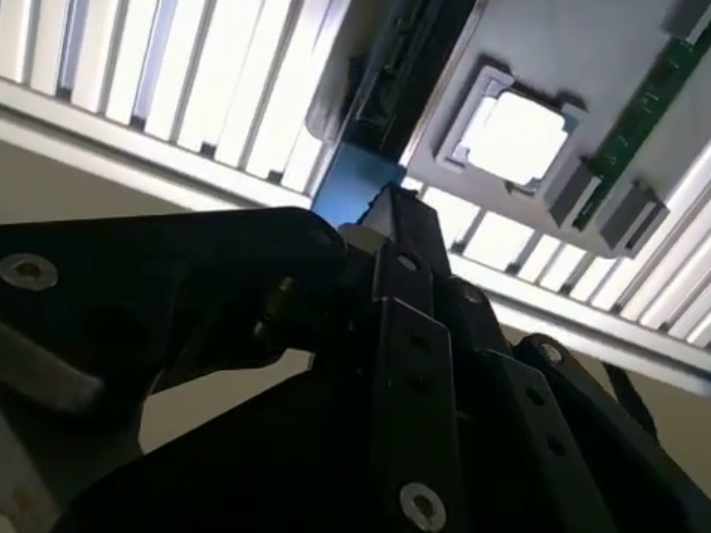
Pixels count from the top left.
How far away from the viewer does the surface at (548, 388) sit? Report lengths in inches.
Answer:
~3.9 in
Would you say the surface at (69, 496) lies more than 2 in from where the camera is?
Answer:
yes
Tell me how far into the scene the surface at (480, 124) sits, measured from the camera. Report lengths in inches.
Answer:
~12.1 in
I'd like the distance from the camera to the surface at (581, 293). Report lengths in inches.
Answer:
~15.0 in
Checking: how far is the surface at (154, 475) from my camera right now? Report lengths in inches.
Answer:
~2.6 in
